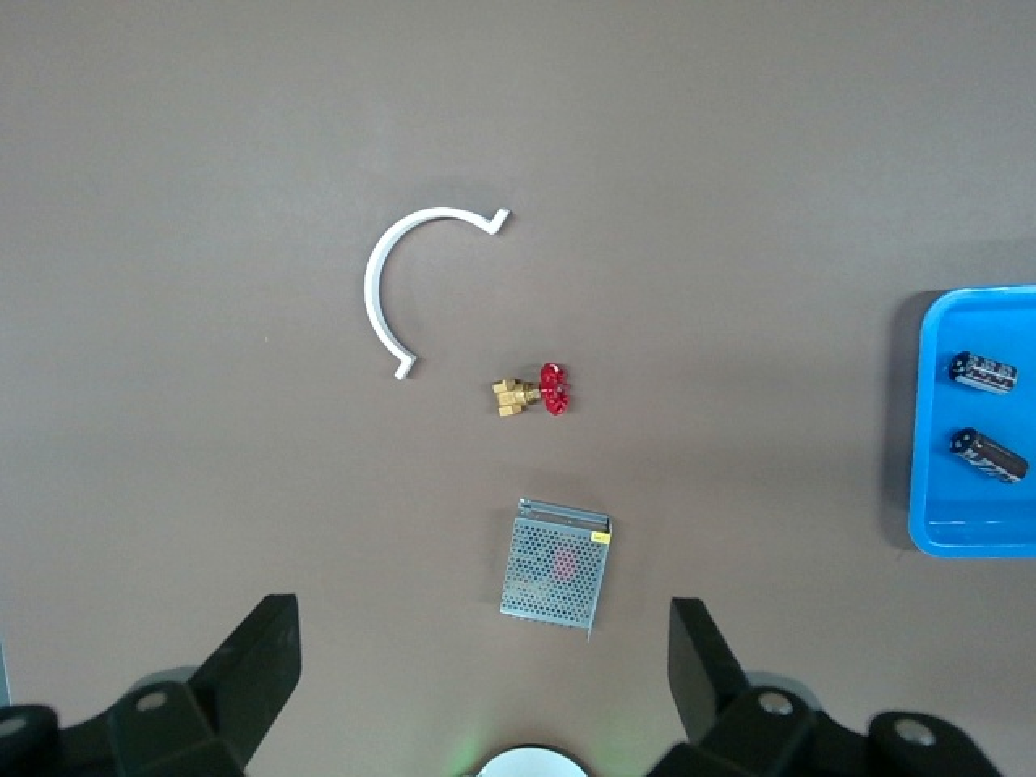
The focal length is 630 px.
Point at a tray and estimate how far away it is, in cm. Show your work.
Position in the image: (965, 513)
Edges: (972, 288), (972, 557)
Span in the image = 557 − 288 = 269 px
Actual span ≈ 26.3 cm
Distance = focal length × actual span / span in the image = 630 × 26.3 / 269 = 61.6 cm
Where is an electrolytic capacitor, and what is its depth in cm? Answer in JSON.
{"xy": [968, 444], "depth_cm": 59.8}
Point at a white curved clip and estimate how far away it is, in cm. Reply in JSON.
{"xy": [373, 282], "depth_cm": 62.8}
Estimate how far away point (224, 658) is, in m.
0.120
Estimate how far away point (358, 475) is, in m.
0.688
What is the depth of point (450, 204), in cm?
62.7
